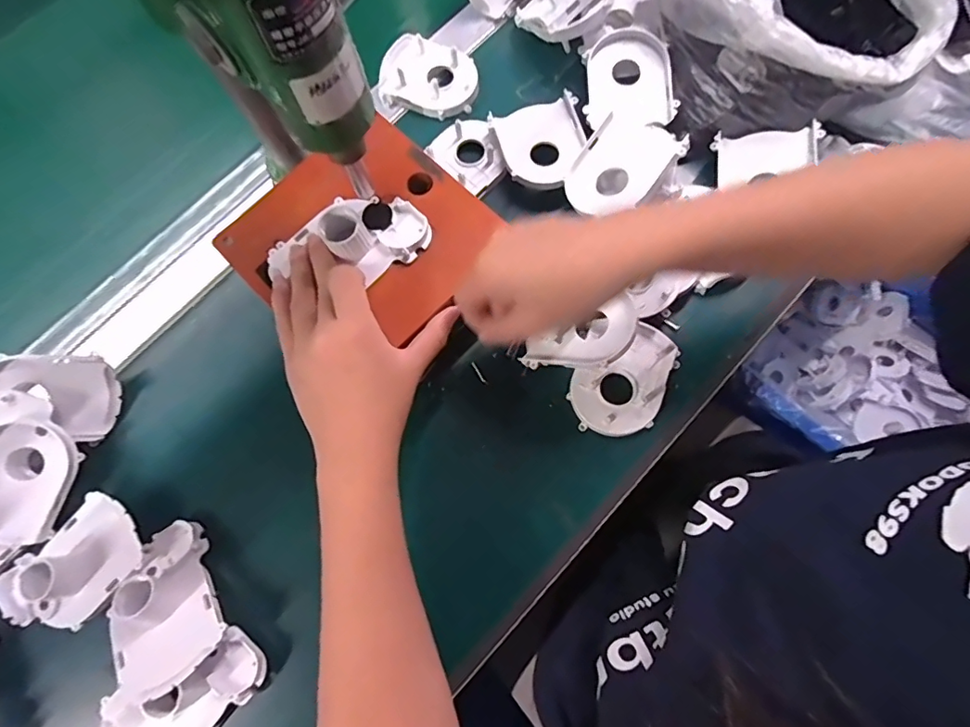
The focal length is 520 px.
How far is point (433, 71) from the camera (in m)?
0.45
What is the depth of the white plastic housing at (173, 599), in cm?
33.7
